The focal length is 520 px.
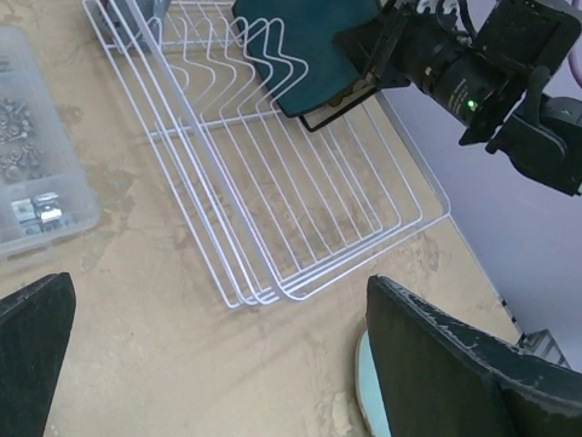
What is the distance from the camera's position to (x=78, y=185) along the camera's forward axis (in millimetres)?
437

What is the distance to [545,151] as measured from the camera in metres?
0.448

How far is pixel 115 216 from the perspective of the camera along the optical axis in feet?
1.603

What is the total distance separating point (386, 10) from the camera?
515 millimetres

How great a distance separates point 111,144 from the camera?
51.6 cm

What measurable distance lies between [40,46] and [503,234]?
0.734 metres

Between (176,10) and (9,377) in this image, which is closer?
(9,377)

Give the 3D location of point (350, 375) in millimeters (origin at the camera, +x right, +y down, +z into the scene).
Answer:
(64, 174, 595)

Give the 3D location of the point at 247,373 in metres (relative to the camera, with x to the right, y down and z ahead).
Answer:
(-0.044, 0.151, 0.514)

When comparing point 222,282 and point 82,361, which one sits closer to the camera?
point 82,361

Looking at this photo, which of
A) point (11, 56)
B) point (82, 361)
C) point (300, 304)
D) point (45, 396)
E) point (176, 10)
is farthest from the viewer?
point (176, 10)

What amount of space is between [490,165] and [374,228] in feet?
0.856

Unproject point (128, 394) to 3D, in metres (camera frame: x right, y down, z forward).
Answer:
(-0.137, 0.148, 0.433)

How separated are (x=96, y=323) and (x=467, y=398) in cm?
40.7

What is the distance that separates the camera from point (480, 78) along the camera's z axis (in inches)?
18.23

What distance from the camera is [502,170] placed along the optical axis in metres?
0.845

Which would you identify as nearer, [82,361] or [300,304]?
[82,361]

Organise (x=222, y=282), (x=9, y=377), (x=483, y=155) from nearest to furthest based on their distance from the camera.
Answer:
(x=9, y=377), (x=222, y=282), (x=483, y=155)

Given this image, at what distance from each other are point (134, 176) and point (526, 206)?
614 millimetres

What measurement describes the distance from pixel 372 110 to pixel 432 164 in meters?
0.155

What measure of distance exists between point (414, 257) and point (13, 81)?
553 mm

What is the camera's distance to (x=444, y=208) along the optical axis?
0.852 meters

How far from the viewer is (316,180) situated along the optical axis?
68.9 centimetres
